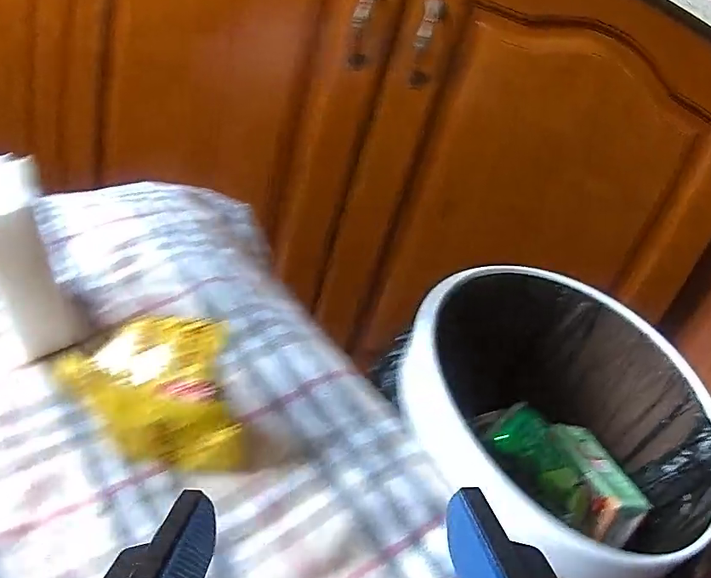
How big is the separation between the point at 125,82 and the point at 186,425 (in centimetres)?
64.2

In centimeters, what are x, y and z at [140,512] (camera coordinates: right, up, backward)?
(-7.7, -7.9, -16.5)

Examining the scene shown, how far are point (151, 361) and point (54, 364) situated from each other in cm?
7.3

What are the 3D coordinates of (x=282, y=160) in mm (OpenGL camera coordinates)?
(-92, 168, -663)

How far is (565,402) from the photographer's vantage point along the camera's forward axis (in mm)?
363

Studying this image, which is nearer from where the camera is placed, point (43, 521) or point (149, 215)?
point (43, 521)

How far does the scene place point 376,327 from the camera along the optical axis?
77.3 cm

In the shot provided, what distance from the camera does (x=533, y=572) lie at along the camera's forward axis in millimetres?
80

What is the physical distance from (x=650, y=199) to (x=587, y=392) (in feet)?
1.132

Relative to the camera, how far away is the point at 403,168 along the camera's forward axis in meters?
0.634

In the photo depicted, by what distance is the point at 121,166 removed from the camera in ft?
2.369

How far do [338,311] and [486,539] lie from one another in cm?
68.3

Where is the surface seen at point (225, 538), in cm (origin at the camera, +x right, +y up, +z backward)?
(-4.6, -8.7, -16.7)

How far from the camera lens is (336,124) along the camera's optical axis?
62.2 cm

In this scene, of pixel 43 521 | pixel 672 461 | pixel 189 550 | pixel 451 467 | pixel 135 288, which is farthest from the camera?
pixel 672 461

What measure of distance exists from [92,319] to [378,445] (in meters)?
0.145

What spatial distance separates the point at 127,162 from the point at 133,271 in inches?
21.44

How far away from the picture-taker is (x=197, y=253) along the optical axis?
27.1 cm

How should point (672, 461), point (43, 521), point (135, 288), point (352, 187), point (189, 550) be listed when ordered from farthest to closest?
1. point (352, 187)
2. point (672, 461)
3. point (135, 288)
4. point (43, 521)
5. point (189, 550)

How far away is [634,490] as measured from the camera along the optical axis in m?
0.274

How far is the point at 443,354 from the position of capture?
296mm

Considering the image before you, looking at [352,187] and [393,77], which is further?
[352,187]

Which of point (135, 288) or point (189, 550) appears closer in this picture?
point (189, 550)
